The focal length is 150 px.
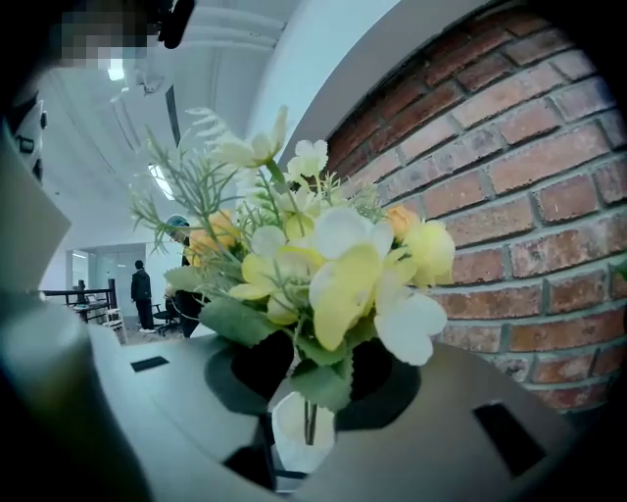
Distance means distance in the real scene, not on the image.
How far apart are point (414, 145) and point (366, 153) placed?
12.2 centimetres

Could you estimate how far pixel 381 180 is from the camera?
11.58 inches

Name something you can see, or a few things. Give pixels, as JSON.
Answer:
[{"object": "flowers", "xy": [328, 279]}]

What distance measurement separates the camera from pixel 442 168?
185mm

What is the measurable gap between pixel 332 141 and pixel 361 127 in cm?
12.3

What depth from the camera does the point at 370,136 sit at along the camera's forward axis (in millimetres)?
296

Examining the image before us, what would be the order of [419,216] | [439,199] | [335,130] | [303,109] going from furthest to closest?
[335,130] > [303,109] > [419,216] > [439,199]

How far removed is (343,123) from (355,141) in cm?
8.8

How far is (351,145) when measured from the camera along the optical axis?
0.35 metres

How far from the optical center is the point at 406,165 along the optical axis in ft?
0.79

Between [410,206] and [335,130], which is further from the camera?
[335,130]

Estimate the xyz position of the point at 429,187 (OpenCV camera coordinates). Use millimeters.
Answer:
(203, -105, 210)

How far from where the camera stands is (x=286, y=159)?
446mm

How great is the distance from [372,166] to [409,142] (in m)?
0.10

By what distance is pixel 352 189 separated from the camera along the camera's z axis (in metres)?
0.37

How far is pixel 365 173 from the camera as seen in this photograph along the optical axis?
1.072ft

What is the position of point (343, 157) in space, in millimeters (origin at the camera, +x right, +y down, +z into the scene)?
(86, -260, 384)

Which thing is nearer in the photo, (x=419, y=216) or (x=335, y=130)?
(x=419, y=216)
